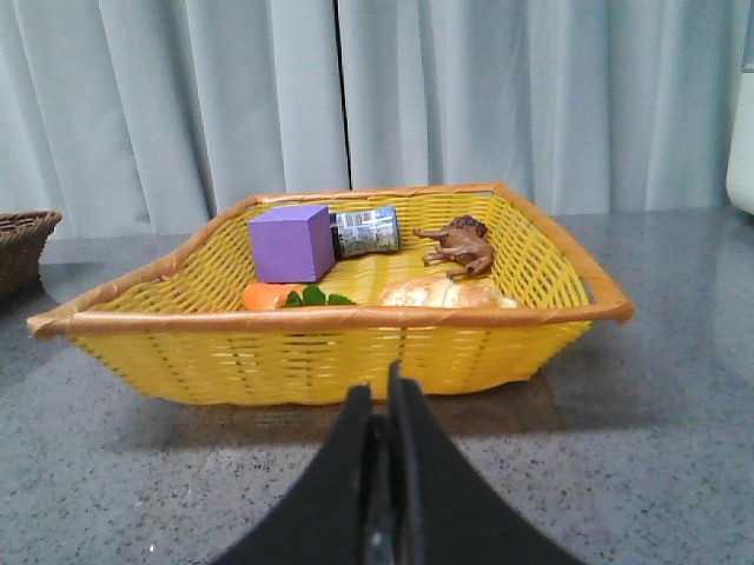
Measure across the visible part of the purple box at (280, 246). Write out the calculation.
Actual size ≈ 7.7 cm
Edges: (252, 250), (331, 239)
Size in pixels = √((331 − 252)² + (250 − 239)²) = 80 px
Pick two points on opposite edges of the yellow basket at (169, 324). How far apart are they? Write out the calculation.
Actual size ≈ 29.0 cm
Edges: (44, 313), (612, 282)
Size in pixels = √((612 − 44)² + (313 − 282)²) = 569 px
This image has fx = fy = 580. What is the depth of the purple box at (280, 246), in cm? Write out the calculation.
Distance = focal length × actual size / size in pixels = 580 × 7.7 / 80 = 55.8 cm
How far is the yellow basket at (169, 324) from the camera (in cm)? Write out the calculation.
Distance = focal length × actual size / size in pixels = 580 × 29.0 / 569 = 29.6 cm
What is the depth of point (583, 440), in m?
0.295
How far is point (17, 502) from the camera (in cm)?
28.2
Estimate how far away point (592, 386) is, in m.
0.343
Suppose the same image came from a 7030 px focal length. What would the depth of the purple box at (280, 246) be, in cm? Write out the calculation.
Distance = focal length × actual size / size in pixels = 7030 × 7.7 / 80 = 676.6 cm
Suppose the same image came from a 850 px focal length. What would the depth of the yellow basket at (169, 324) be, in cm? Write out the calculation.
Distance = focal length × actual size / size in pixels = 850 × 29.0 / 569 = 43.3 cm
